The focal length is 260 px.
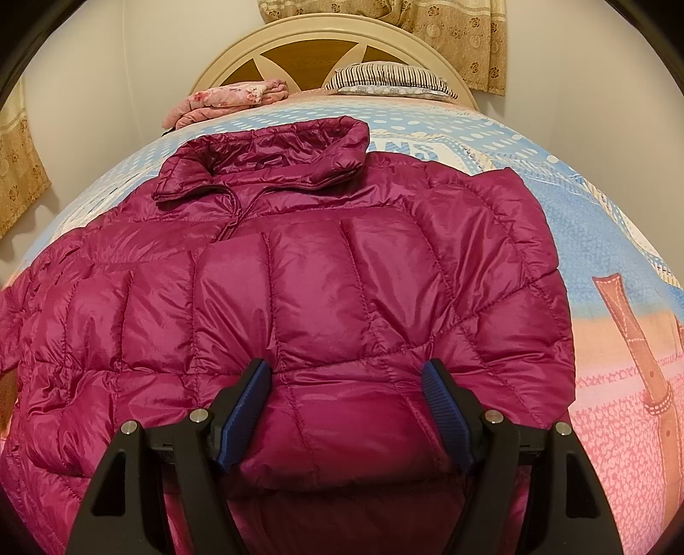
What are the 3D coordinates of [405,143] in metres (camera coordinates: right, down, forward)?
(0.095, -0.235, 0.355)

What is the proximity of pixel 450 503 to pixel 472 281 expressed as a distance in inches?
4.31

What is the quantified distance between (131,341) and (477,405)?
16.2 centimetres

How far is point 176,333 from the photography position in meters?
0.110

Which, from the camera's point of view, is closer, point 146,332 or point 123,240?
point 146,332

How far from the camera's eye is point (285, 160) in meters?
0.271

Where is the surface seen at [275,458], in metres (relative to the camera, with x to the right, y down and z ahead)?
(-0.025, 0.060, 0.078)

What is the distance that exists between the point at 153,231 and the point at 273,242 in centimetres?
12.0

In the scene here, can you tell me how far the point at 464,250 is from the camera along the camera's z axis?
0.136 metres

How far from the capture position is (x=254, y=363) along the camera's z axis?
3.93 inches

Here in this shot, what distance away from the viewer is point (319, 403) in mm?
101

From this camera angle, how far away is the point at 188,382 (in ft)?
0.328

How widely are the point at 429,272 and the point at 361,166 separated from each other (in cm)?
10.5

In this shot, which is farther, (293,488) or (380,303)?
(380,303)

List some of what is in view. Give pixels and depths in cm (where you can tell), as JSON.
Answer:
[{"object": "magenta quilted puffer jacket", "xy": [324, 273], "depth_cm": 13.1}, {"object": "folded pink blanket", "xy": [231, 100], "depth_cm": 82.2}, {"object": "striped pillow", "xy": [384, 79], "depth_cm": 92.0}, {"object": "curved headboard", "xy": [324, 41]}]

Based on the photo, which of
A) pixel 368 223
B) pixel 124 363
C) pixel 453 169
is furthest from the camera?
pixel 453 169

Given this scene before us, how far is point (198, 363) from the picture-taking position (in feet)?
0.348

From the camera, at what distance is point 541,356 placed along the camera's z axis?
105 millimetres
